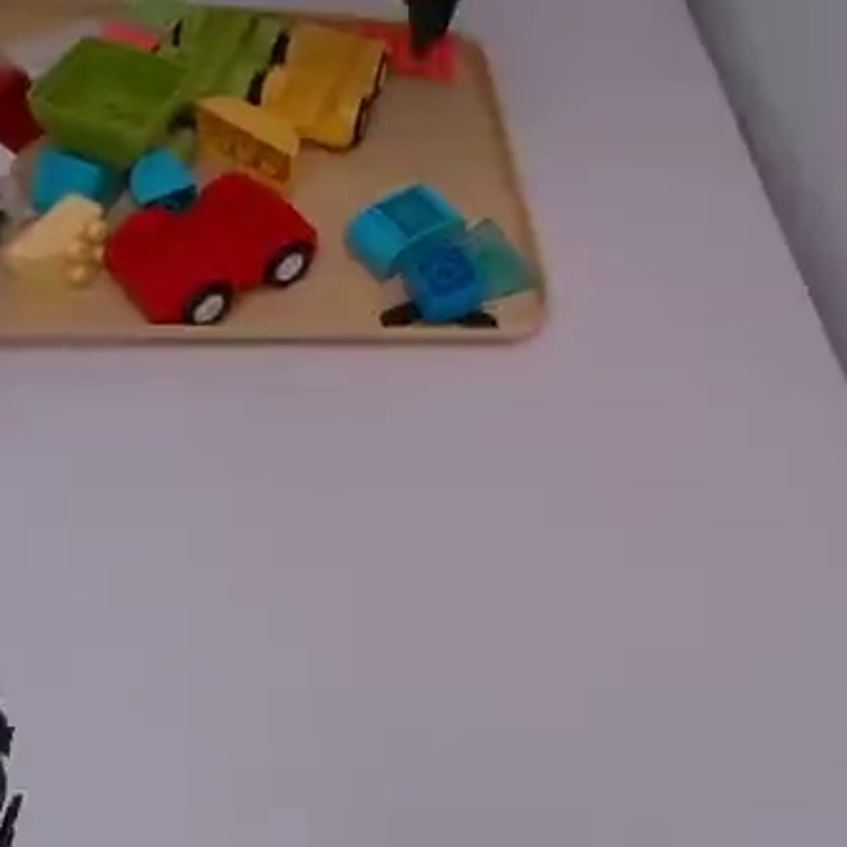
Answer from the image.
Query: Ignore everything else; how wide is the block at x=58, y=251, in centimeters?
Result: Roughly 4.5cm.
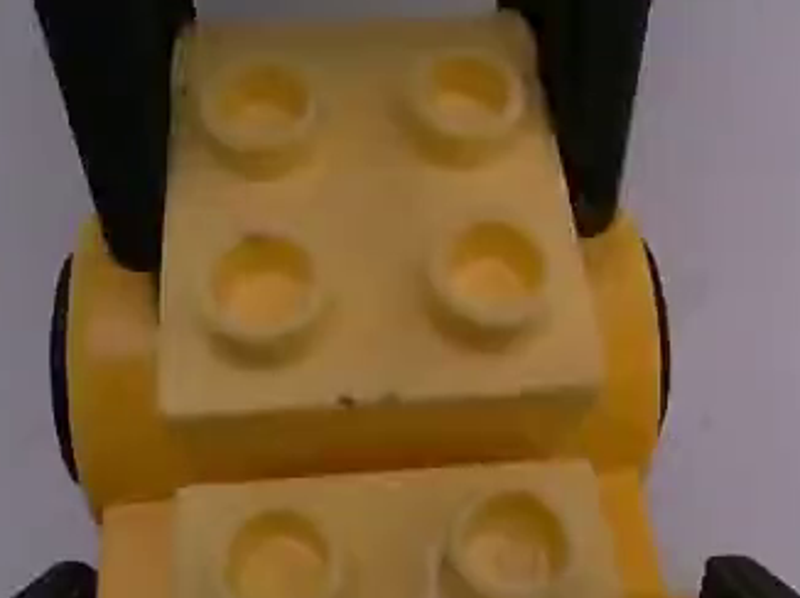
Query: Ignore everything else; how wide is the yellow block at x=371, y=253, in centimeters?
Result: Roughly 3.1cm.
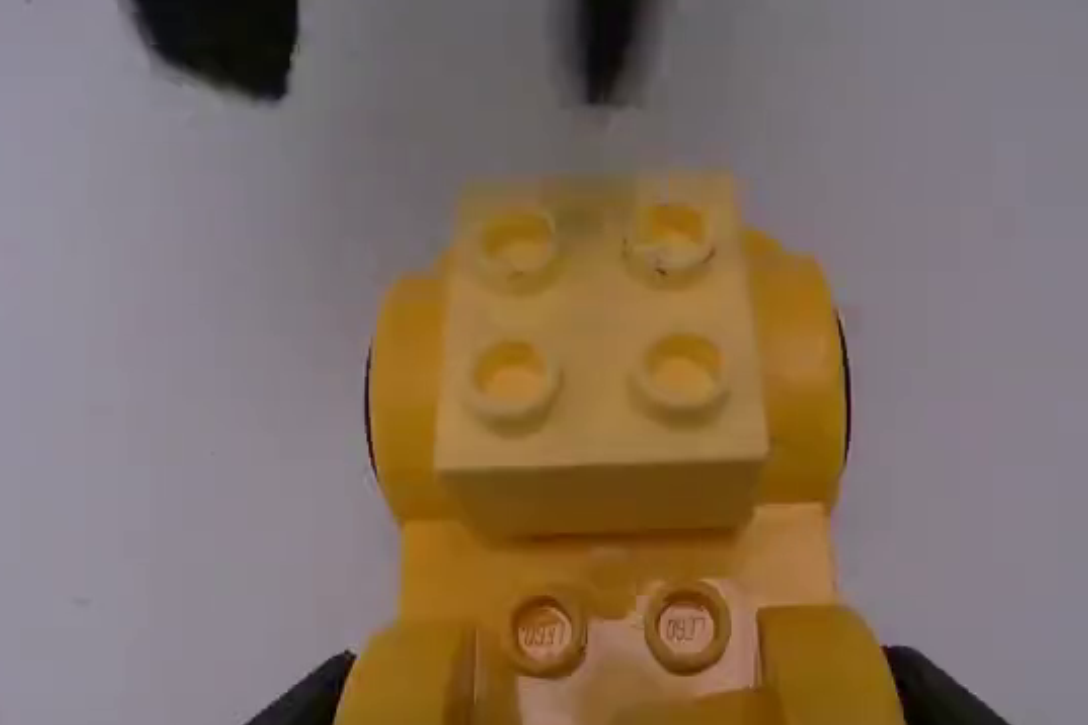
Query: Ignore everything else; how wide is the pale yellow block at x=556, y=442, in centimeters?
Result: Roughly 3.1cm.
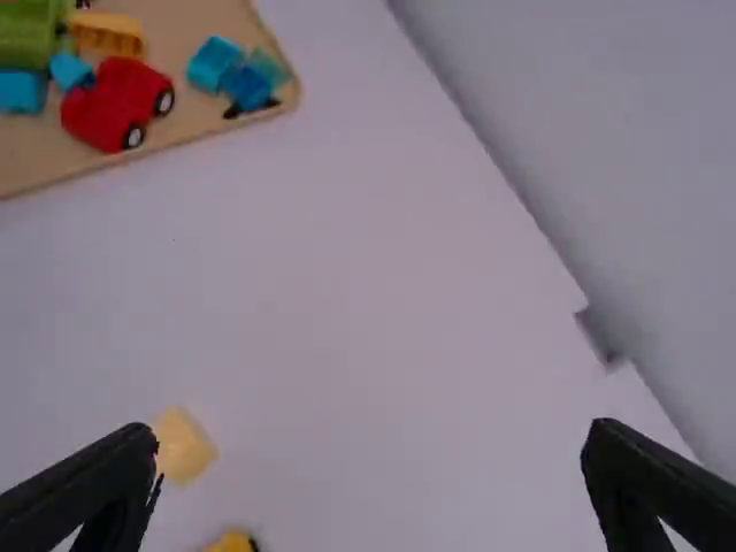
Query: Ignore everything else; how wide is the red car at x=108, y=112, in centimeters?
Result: Roughly 5.8cm.
